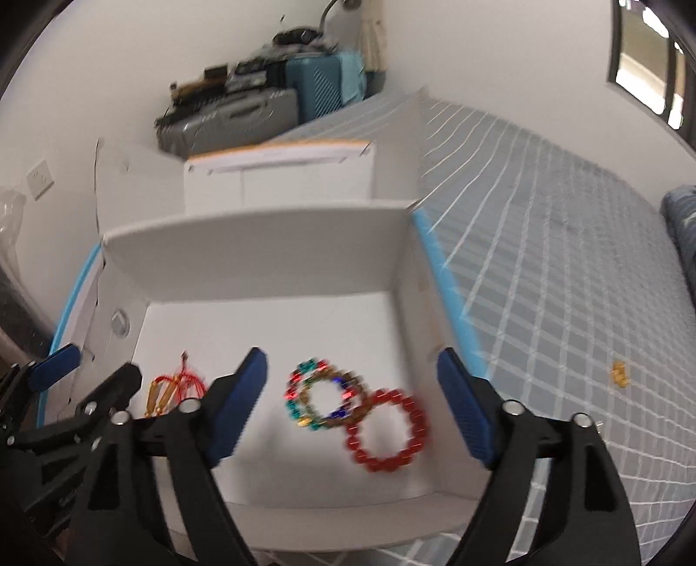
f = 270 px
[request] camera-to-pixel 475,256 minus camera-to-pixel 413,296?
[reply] 12.9 centimeters.
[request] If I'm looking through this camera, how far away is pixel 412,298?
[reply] 24.3 centimeters.
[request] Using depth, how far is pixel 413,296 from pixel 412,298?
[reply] 0.2 centimeters.
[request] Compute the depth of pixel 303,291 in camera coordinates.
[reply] 29.4 centimeters.
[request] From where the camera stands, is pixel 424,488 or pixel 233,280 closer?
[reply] Pixel 424,488.
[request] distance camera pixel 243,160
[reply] 39.2 centimeters.
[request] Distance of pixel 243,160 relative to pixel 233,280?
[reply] 24.6 centimeters.
